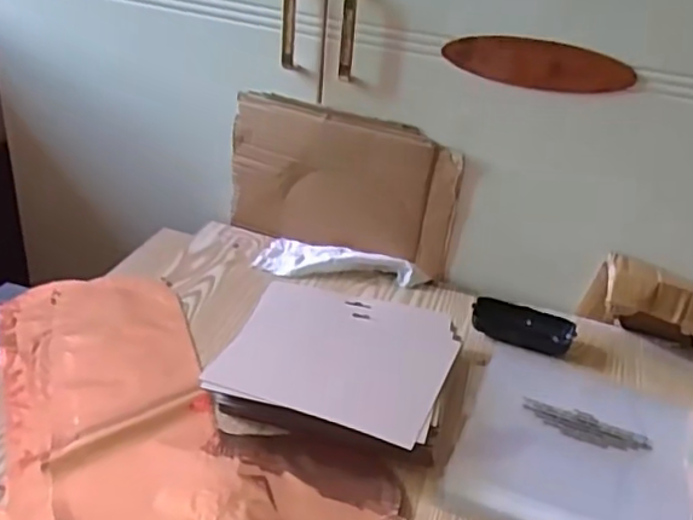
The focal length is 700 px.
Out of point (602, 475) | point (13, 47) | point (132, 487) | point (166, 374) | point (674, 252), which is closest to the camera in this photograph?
point (132, 487)

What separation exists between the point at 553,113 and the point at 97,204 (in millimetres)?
749

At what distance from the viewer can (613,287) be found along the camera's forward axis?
2.480ft

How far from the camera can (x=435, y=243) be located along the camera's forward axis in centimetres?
85.2

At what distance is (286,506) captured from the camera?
1.772 ft

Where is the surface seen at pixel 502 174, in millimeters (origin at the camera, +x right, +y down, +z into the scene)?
(178, -97, 797)

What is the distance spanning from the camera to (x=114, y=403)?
2.079 ft

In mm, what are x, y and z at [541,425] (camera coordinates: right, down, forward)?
(178, 151, 636)

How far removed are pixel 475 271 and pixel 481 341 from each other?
0.405 feet

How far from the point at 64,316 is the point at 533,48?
1.840 feet

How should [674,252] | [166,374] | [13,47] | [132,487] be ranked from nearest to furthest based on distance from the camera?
1. [132,487]
2. [166,374]
3. [674,252]
4. [13,47]

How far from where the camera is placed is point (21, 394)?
0.629m

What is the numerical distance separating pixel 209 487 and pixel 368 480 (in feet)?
0.409

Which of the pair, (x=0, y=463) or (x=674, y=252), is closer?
(x=0, y=463)

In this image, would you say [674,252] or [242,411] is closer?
[242,411]

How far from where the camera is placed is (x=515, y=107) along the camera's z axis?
2.508 ft

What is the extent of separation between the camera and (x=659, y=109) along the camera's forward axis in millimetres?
719

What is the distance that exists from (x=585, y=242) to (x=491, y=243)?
0.352 feet

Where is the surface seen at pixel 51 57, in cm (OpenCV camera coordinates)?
(-43.5, -29.9, 105.8)

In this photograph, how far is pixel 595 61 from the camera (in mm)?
717

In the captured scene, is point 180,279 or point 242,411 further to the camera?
point 180,279

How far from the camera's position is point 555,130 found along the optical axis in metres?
0.762

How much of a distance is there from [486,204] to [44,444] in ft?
1.693
